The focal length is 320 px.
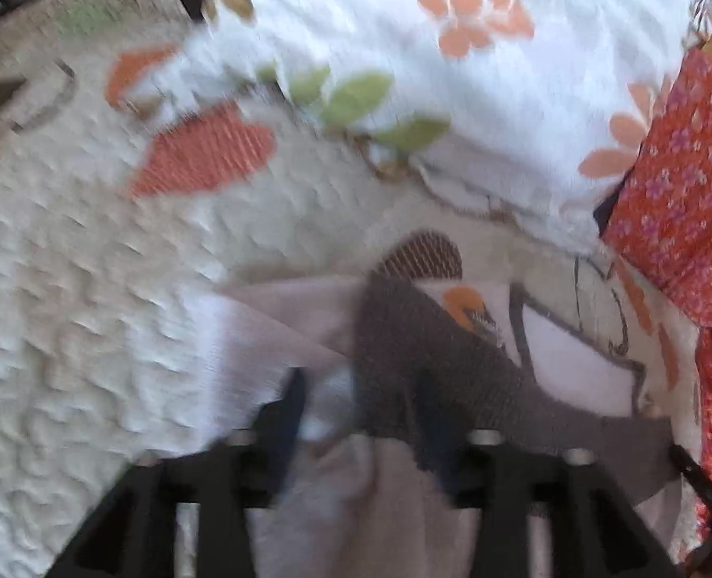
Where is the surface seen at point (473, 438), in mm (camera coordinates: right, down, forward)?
(30, 39, 73)

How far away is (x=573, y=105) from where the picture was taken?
15.9 cm

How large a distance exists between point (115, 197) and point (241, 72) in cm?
11.8

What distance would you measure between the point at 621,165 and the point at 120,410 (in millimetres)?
370

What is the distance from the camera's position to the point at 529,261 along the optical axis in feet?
0.723

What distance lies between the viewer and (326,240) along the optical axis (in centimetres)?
17.2

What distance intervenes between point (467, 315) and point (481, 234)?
2.76 inches

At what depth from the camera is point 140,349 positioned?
0.394 ft

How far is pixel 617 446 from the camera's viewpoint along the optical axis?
0.161m

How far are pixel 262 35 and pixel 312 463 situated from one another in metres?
0.252

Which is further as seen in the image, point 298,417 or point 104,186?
point 104,186

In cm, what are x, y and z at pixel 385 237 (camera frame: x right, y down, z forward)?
(1.7, -3.0, 18.6)

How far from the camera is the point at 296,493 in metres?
0.102

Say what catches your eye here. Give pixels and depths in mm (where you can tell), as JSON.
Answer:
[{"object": "grey ribbed band", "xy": [419, 360]}, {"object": "small pale pink garment", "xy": [272, 340], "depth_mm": 129}, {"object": "white floral pillow", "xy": [445, 72], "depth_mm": 163}]

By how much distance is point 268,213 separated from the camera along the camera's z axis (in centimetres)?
16.6

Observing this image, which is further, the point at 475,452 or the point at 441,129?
the point at 441,129

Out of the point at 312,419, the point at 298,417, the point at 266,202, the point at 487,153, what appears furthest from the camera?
the point at 487,153

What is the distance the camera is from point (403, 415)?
12.5cm
